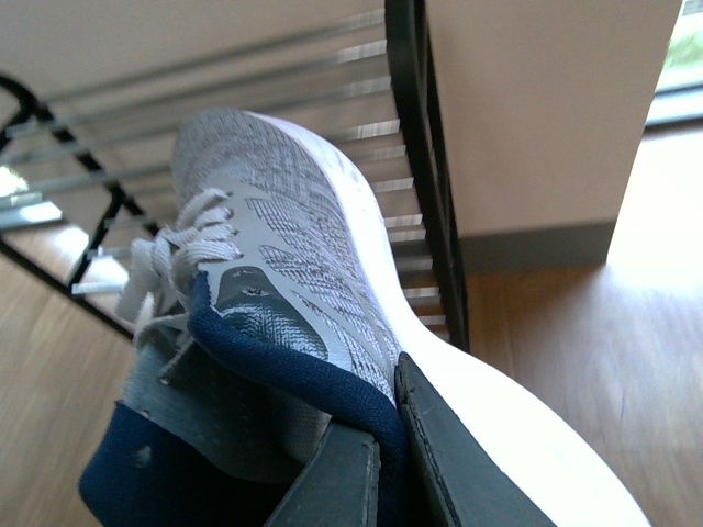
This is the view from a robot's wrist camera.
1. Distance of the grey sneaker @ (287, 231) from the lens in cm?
13.0
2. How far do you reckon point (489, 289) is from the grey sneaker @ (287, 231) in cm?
70.2
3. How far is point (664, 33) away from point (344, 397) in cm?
51.7
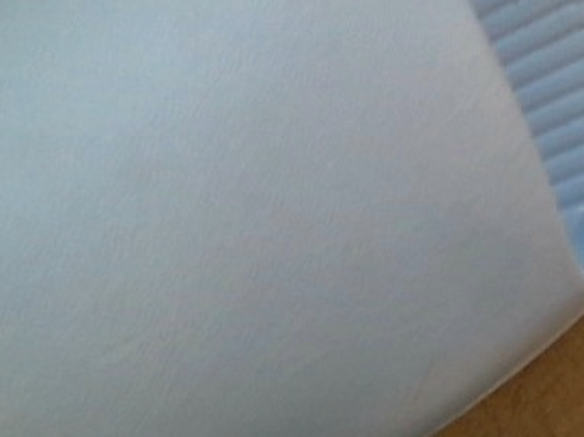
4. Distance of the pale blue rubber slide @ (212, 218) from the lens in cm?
8.7
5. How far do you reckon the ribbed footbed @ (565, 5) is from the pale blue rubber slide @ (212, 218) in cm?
7.6
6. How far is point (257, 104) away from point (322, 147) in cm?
0.8
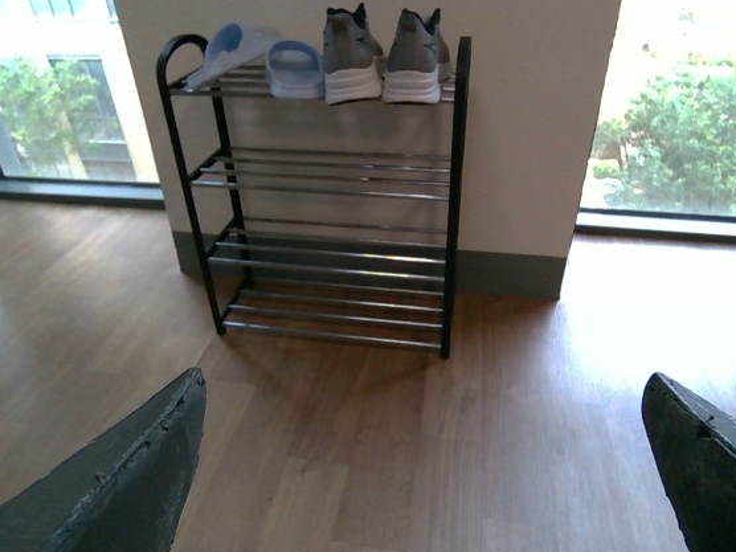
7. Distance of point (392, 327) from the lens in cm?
113.3
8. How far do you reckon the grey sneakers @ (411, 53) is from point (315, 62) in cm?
16.4
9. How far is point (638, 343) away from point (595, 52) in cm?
57.3
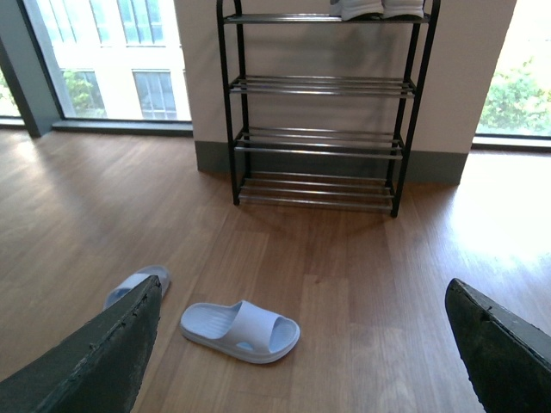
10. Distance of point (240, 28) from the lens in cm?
104.1
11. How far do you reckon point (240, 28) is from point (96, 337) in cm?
113.3
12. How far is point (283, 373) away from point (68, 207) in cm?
90.1
